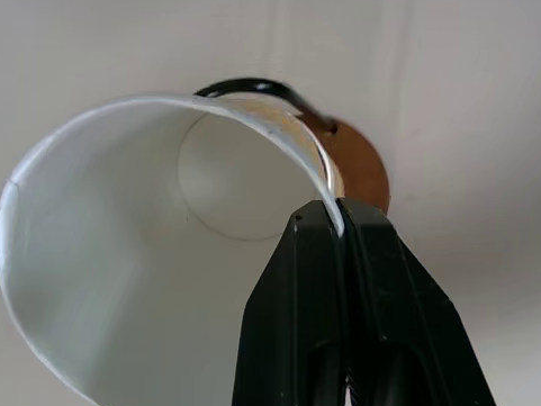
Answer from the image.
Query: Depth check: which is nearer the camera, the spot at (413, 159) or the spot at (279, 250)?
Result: The spot at (279, 250)
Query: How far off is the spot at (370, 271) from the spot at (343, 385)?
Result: About 0.016 meters
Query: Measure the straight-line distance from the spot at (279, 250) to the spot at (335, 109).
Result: About 0.235 meters
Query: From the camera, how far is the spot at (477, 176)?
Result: About 0.270 meters
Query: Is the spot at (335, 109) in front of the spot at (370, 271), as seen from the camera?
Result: No
